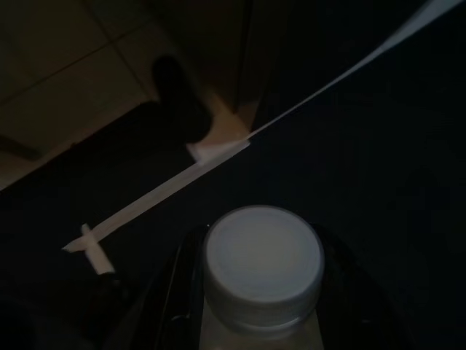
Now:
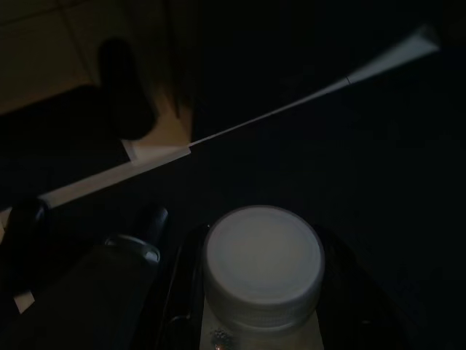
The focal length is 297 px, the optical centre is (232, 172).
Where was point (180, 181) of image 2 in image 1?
[246, 173]
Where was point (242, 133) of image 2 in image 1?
[295, 116]
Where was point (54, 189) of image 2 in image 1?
[134, 201]
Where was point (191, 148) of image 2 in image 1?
[250, 139]
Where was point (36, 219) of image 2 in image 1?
[123, 230]
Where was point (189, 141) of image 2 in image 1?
[249, 132]
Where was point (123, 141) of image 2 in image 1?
[187, 145]
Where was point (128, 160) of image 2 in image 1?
[194, 162]
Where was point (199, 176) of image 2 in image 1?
[263, 164]
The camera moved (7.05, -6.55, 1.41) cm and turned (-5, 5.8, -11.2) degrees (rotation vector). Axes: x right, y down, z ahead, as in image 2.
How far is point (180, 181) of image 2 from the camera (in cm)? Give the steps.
Same point in image 1: (246, 173)
Lens distortion: small
Without the rotation = (246, 173) rotated by (5, -5.8, 11.2) degrees = (218, 147)
Parallax in x = 218 - 180 = 38 px
Pixels from centre = 218 - 232 = -14 px
Depth = (focal length * move right - pixels from centre * move ahead) / parallax = (297 * 7.05 - (-14) * 1.41) / 38 = (2093.85 - (-19.74)) / 38 = 2113.59 / 38 = 55.6 cm
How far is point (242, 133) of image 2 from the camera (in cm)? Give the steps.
Same point in image 1: (295, 116)
Lens distortion: small
Without the rotation = (295, 116) rotated by (5, -5.8, 11.2) degrees = (277, 101)
Parallax in x = 277 - 242 = 35 px
Pixels from centre = 277 - 232 = 45 px
Depth = (focal length * move right - pixels from centre * move ahead) / parallax = (297 * 7.05 - 45 * 1.41) / 35 = (2093.85 - 63.45) / 35 = 2030.4 / 35 = 58.0 cm
